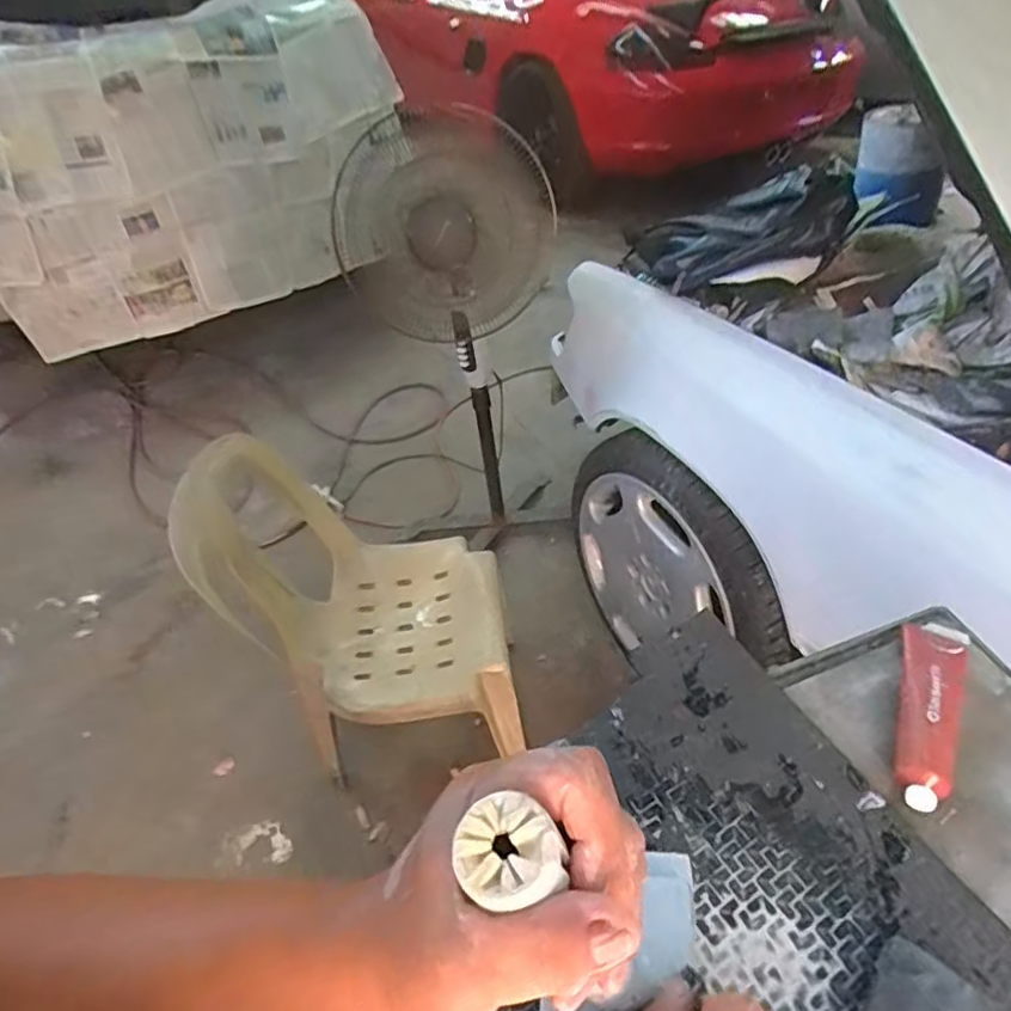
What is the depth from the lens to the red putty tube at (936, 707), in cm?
54.4
